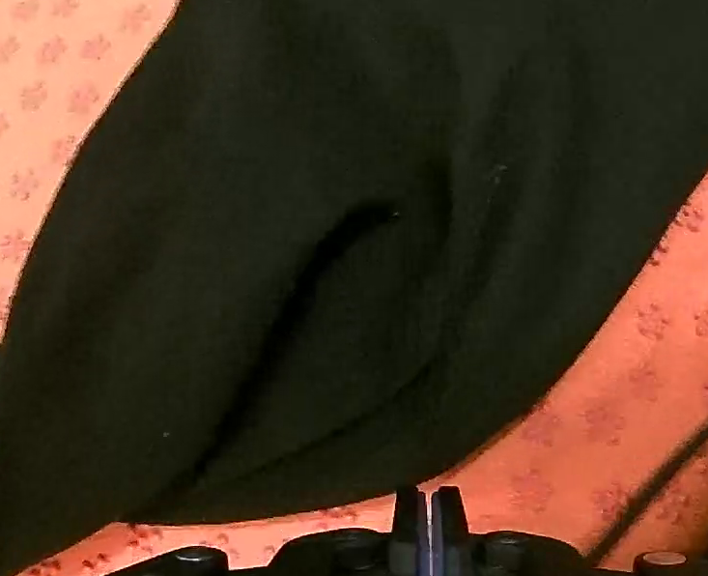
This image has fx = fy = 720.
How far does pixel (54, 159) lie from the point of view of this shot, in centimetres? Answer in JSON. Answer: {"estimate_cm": 25}
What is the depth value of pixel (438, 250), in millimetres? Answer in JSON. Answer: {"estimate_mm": 211}
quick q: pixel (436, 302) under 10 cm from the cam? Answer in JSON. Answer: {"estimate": false}
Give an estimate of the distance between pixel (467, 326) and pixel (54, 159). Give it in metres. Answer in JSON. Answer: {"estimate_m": 0.16}
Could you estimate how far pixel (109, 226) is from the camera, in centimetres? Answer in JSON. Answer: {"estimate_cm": 21}
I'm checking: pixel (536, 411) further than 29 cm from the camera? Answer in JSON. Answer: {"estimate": false}
